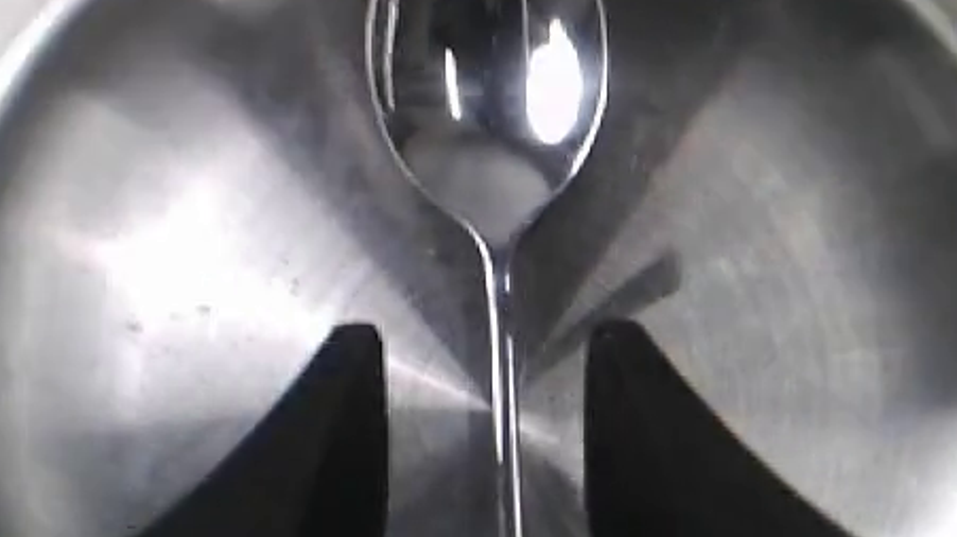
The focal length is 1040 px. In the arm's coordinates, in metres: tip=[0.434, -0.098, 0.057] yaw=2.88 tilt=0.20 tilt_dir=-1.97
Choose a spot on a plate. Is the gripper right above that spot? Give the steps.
Plate: pixel (813, 215)
Where the gripper would land: (470, 242)
Gap right in the picture ~ 0.061 m
Gap up in the picture ~ 0.006 m
Picture right, in the arm's axes = (cos(yaw), sin(yaw)) = (cos(2.88), sin(2.88)) = (-0.966, 0.259)
Picture up, in the arm's axes = (-sin(yaw), cos(yaw)) = (-0.259, -0.966)
Move = gap right * picture right + gap up * picture up = 0.061 * (-0.966, 0.259) + 0.006 * (-0.259, -0.966) = (-0.060, 0.010) m
Goal = tip + move = (0.434, -0.098) + (-0.060, 0.010) = (0.374, -0.088) m
Distance to move = sqrt((-0.060)**2 + 0.010**2) = 0.061 m
Lined up (within 0.02 m)? 0.061 >= 0.02, so no
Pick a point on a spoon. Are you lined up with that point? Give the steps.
Spoon: pixel (486, 85)
Where the gripper would land: (470, 242)
Gap right in the picture ~ 0.002 m
Gap up in the picture ~ 0.030 m
Picture right, in the arm's axes = (cos(yaw), sin(yaw)) = (cos(2.88), sin(2.88)) = (-0.966, 0.259)
Picture up, in the arm's axes = (-sin(yaw), cos(yaw)) = (-0.259, -0.966)
Move = gap right * picture right + gap up * picture up = 0.002 * (-0.966, 0.259) + 0.030 * (-0.259, -0.966) = (-0.010, -0.028) m
Goal = tip + move = (0.434, -0.098) + (-0.010, -0.028) = (0.424, -0.126) m
Distance to move = sqrt((-0.010)**2 + (-0.028)**2) = 0.030 m
Lined up (within 0.02 m)? 0.030 >= 0.02, so no
